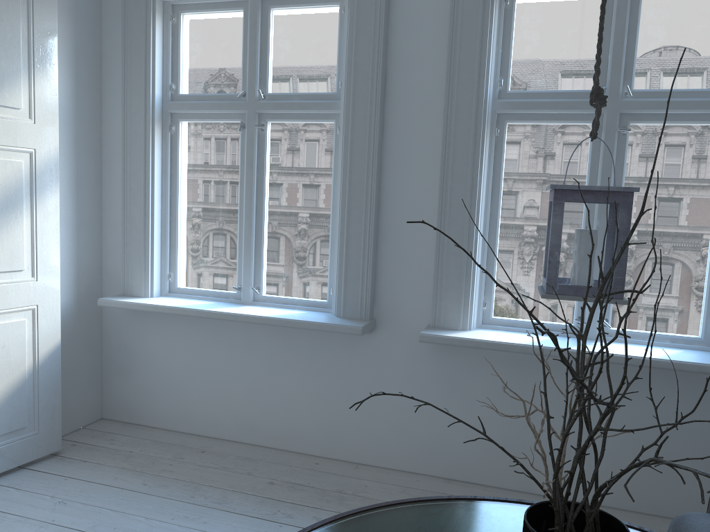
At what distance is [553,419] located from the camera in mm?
2819

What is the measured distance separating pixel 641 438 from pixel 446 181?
1.43 m

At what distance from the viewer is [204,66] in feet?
10.7

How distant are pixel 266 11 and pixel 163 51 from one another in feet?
2.00

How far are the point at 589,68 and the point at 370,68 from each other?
38.1 inches

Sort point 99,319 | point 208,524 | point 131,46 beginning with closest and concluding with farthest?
point 208,524 → point 131,46 → point 99,319

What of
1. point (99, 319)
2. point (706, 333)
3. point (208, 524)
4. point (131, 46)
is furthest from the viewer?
point (99, 319)

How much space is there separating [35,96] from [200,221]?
0.98 meters

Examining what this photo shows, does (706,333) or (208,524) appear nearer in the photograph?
(208,524)

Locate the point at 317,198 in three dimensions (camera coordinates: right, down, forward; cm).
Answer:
(-19, -40, 314)

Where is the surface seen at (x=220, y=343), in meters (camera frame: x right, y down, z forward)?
(-0.72, 0.35, 3.30)

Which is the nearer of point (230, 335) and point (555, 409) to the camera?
point (555, 409)

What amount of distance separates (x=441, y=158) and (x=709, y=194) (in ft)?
3.75

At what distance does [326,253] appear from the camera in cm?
316

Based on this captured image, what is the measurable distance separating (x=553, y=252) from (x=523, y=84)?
136cm

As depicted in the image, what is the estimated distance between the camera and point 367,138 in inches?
113

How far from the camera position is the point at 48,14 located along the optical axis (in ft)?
9.14

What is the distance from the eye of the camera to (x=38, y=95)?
2.78 meters

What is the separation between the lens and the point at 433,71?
283 cm

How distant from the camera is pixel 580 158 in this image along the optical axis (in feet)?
9.02

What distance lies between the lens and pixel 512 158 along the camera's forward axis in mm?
2837

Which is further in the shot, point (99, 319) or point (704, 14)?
point (99, 319)

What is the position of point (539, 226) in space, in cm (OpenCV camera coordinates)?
(85, -23, 283)
